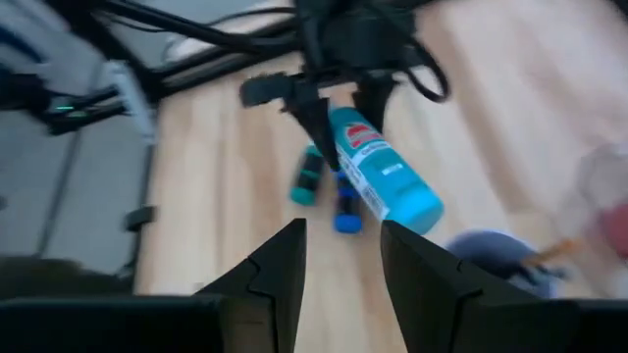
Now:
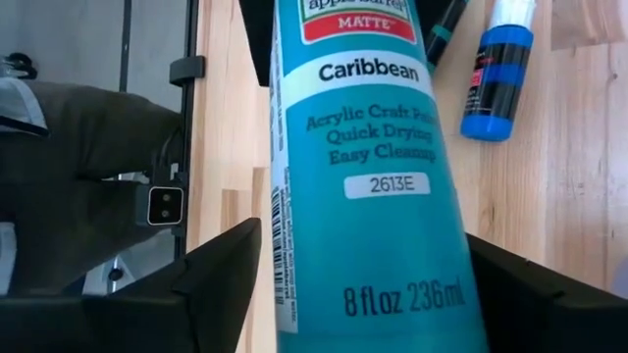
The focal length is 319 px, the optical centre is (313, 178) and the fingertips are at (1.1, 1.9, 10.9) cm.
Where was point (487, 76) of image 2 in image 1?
[341, 194]
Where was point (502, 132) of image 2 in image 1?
[356, 224]
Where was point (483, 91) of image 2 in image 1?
[341, 202]
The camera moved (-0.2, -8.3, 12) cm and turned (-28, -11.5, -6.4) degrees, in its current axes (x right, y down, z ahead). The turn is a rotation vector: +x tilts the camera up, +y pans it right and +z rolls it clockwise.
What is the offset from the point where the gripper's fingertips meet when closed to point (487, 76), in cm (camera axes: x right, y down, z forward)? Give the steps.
Same point in image 1: (341, 194)
Lens distortion: small
With the camera's turn undone = (341, 194) rotated by (28, 11.5, 6.4) degrees = (423, 33)
Parallax in x = 423 - 487 = -64 px
Pixels from centre = 423 - 313 = 110 px
Depth = (focal length * move right - pixels from centre * move ahead) / parallax = (319 * (-0.2) - 110 * 12) / (-64) = (-63.8 - 1320) / (-64) = -1383.8 / (-64) = 21.6 cm
Right of the camera = (x - centre x) * depth / focal length = (487 - 313) * 21.6 / 319 = 11.8 cm
Down from the camera = (y - centre y) * depth / focal length = (76 - 178) * 21.6 / 319 = -6.9 cm
From the fingertips = (right, down, depth) - fingertips = (11.8, -6.9, 21.6) - (1.1, 1.9, 10.9) = (10.7, -8.8, 10.7) cm
Between the fingers? no
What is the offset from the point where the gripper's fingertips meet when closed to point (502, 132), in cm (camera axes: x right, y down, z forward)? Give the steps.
Same point in image 1: (356, 224)
Lens distortion: small
With the camera's turn undone = (356, 224) rotated by (28, 11.5, 6.4) degrees = (432, 70)
Parallax in x = 432 - 502 = -70 px
Pixels from centre = 432 - 313 = 119 px
Depth = (focal length * move right - pixels from centre * move ahead) / parallax = (319 * (-0.2) - 119 * 12) / (-70) = (-63.8 - 1428) / (-70) = -1491.8 / (-70) = 21.3 cm
Right of the camera = (x - centre x) * depth / focal length = (502 - 313) * 21.3 / 319 = 12.6 cm
Down from the camera = (y - centre y) * depth / focal length = (132 - 178) * 21.3 / 319 = -3.1 cm
From the fingertips = (right, down, depth) - fingertips = (12.6, -3.1, 21.3) - (1.1, 1.9, 10.9) = (11.5, -5.0, 10.4) cm
Between the fingers? no
